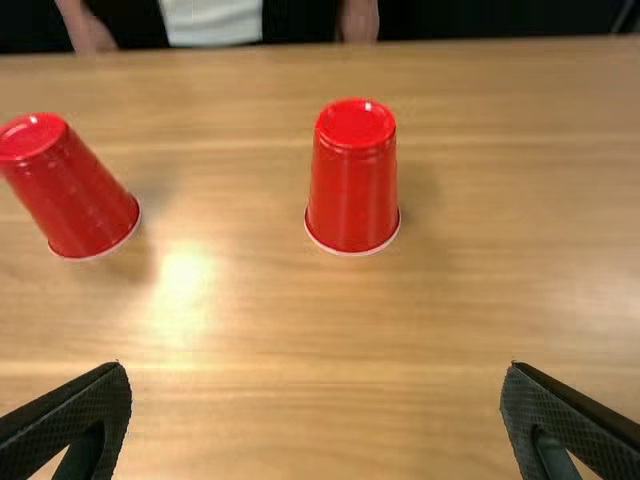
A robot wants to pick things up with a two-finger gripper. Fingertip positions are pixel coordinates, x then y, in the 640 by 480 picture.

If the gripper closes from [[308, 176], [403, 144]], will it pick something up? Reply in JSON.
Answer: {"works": true}

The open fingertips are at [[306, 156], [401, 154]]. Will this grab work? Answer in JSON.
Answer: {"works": true}

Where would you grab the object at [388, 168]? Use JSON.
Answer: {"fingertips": [[301, 160], [407, 162]]}

